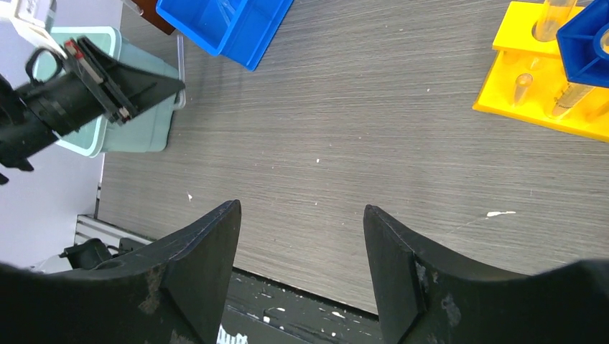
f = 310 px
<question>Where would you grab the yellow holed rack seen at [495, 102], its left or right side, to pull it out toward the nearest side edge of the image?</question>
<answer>Right.</answer>
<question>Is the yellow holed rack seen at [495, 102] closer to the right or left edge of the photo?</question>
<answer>Right.</answer>
